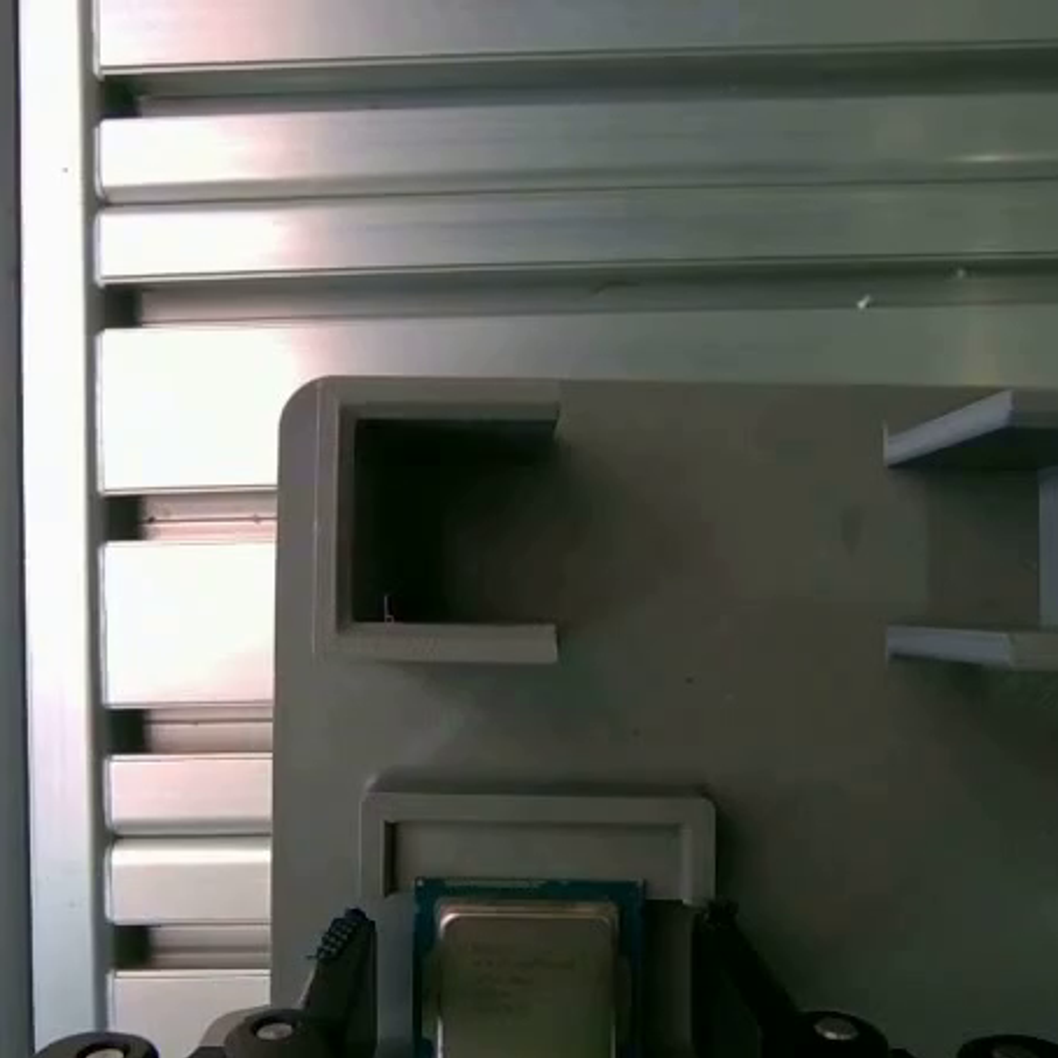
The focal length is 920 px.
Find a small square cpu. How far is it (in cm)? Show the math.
Location: (527, 965)
Endpoints: (415, 989), (637, 992)
Span in the image = √((637 − 415)² + (992 − 989)²) = 222 px
Physical span ≈ 3.6 cm
Depth = focal length × physical span / span in the image = 920 × 3.6 / 222 = 14.9 cm
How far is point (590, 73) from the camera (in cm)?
17.2
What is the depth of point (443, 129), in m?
0.17
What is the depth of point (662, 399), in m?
0.16
